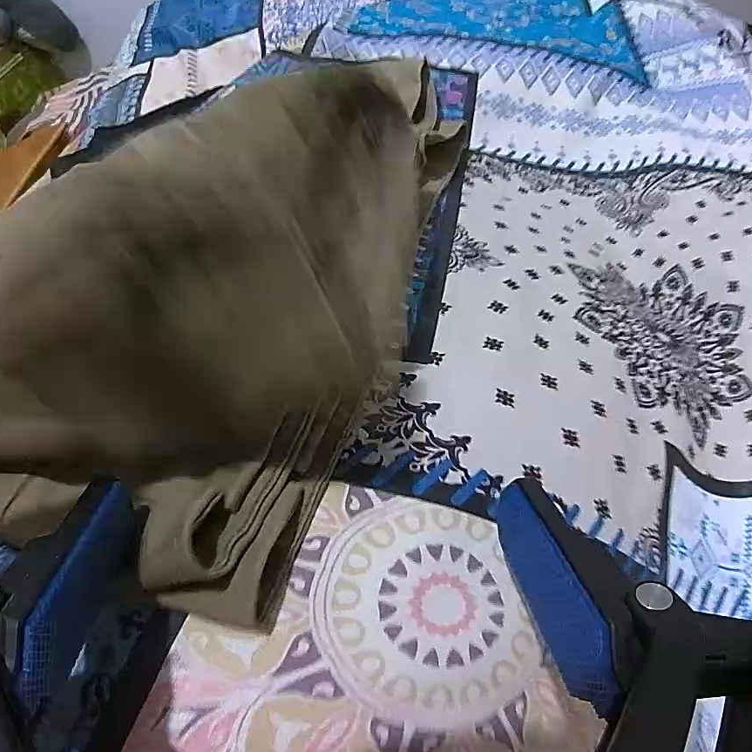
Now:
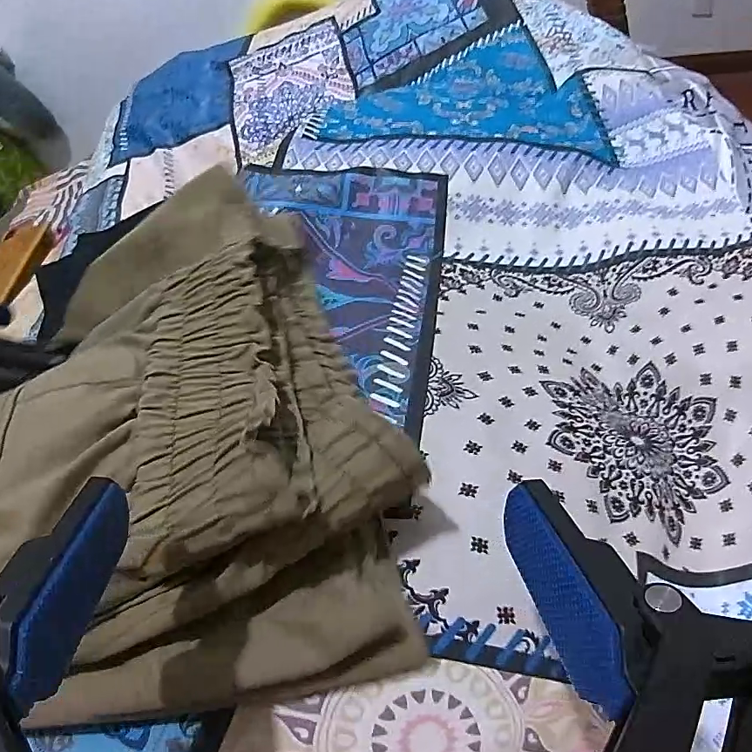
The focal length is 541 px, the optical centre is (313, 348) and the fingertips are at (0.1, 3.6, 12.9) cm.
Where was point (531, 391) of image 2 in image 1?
[558, 270]
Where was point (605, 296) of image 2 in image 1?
[632, 202]
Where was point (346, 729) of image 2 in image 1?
[349, 583]
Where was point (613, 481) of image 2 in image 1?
[641, 367]
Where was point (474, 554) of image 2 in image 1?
[499, 406]
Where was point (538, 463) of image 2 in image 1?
[564, 333]
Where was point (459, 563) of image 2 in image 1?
[483, 412]
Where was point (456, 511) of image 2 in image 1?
[480, 361]
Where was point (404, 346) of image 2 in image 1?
[429, 214]
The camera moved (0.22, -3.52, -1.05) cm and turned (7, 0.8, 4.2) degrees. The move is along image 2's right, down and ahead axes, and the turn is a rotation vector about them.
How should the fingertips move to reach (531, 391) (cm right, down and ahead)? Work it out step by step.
In image 1: (558, 270)
Lens distortion: too large to triangulate
Depth by eye ≈ 23.6 cm
Right of the camera ≈ 10.1 cm
Down from the camera ≈ 2.0 cm
From the fingertips = (right, down, depth) - fingertips = (10.1, 2.0, 23.6) - (0.1, 3.6, 12.9) = (10.0, -1.6, 10.7) cm
Would closing now pinch that exact spot? no
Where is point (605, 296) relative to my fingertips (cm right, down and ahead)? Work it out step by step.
In image 1: (632, 202)
Lens distortion: too large to triangulate
Depth by eye ≈ 29.8 cm
Right of the camera ≈ 18.0 cm
Down from the camera ≈ -3.2 cm
From the fingertips = (right, down, depth) - fingertips = (18.0, -3.2, 29.8) - (0.1, 3.6, 12.9) = (17.9, -6.8, 16.9) cm
Would closing now pinch that exact spot? no
